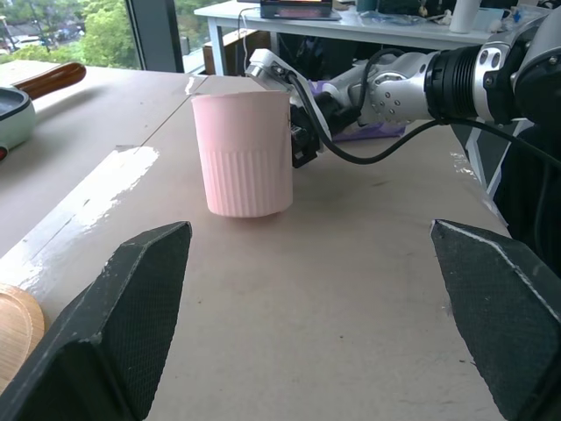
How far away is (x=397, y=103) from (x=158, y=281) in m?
0.29

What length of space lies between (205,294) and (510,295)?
0.20 meters

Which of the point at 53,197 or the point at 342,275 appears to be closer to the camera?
the point at 342,275

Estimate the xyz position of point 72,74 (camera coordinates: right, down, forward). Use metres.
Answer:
(-0.318, -0.210, 0.517)

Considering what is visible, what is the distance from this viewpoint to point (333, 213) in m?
0.32

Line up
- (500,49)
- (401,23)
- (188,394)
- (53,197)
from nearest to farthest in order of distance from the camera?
1. (188,394)
2. (500,49)
3. (53,197)
4. (401,23)

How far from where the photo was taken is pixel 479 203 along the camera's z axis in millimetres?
331

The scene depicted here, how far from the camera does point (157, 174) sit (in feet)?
1.20

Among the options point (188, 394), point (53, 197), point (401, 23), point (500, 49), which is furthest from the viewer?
point (401, 23)

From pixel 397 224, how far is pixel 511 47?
0.16 m

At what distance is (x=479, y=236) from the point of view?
0.258ft

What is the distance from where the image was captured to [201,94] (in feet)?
1.80

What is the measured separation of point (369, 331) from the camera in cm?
22.3

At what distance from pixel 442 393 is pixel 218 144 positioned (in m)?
0.22

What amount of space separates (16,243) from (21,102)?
0.732ft

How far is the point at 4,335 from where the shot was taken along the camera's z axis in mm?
201

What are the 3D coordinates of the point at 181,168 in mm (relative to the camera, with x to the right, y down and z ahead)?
(-109, -47, 375)

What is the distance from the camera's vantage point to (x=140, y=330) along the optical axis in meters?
0.07

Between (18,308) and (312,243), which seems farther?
(312,243)

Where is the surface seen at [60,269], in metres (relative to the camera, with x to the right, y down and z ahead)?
(-0.167, 0.044, 0.258)

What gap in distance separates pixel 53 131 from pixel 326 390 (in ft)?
1.48

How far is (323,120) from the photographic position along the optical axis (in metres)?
0.30

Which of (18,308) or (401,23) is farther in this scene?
(401,23)
